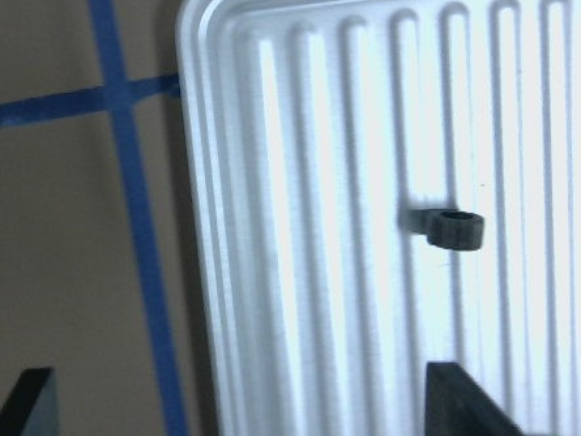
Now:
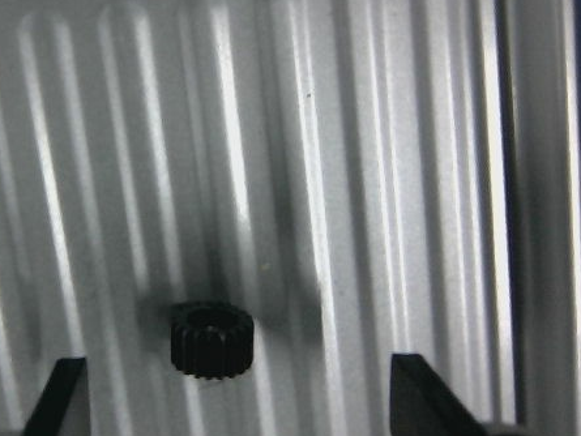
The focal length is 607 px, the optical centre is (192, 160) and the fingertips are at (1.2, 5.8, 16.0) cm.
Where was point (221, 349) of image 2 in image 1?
[471, 232]
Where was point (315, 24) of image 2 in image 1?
[528, 24]
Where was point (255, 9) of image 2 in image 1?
[490, 14]
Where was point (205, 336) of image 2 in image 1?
[460, 224]
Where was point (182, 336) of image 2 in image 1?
[442, 223]
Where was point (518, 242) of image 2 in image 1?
out of view
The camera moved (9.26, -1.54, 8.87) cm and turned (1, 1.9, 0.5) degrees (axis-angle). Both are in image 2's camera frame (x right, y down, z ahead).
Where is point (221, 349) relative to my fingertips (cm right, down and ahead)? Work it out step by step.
Same point in image 1: (471, 232)
Lens distortion: small
Without the rotation = (471, 232) rotated by (-1, -1.9, -0.5) degrees = (448, 239)
Disparity in x = 448 − 221 = 227 px
Pixels from centre = 448 − 192 = 256 px
Depth = (focal length × move right − pixels from centre × move ahead) / disparity = (607 × 9.26 − 256 × 8.87) / 227 = (5620.82 − 2270.72) / 227 = 3350.1 / 227 = 14.8 cm
Right of the camera = (x − centre x) × depth / focal length = (221 − 192) × 14.8 / 607 = 0.7 cm
Down from the camera = (y − centre y) × depth / focal length = (349 − 160) × 14.8 / 607 = 4.6 cm
From the fingertips = (right, down, depth) − fingertips = (0.7, 4.6, 14.8) − (1.2, 5.8, 16.0) = (-0.5, -1.2, -1.2) cm
Between the fingers? maybe
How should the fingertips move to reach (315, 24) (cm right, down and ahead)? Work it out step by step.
Same point in image 1: (528, 24)
Lens distortion: small
Without the rotation = (528, 24) rotated by (-1, -1.9, -0.5) degrees = (500, 35)
Disparity in x = 500 − 315 = 185 px
Pixels from centre = 500 − 192 = 308 px
Depth = (focal length × move right − pixels from centre × move ahead) / disparity = (607 × 9.26 − 308 × 8.87) / 185 = (5620.82 − 2731.96) / 185 = 2888.86 / 185 = 15.6 cm
Right of the camera = (x − centre x) × depth / focal length = (315 − 192) × 15.6 / 607 = 3.2 cm
Down from the camera = (y − centre y) × depth / focal length = (24 − 160) × 15.6 / 607 = -3.5 cm
From the fingertips = (right, down, depth) − fingertips = (3.2, -3.5, 15.6) − (1.2, 5.8, 16.0) = (2.0, -9.3, -0.4) cm
Between the fingers? no
